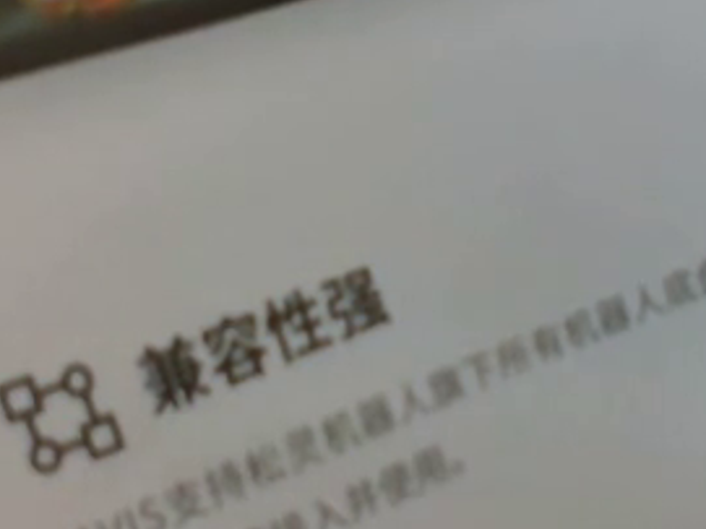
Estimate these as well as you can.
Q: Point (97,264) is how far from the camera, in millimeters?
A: 99 millimeters
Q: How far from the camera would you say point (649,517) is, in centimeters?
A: 11.0 centimeters
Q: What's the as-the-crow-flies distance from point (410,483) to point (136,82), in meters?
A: 0.032 meters
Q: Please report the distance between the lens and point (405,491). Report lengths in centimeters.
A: 10.4 centimeters
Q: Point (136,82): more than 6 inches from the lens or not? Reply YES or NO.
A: NO
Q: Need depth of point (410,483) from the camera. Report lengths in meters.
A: 0.104 meters
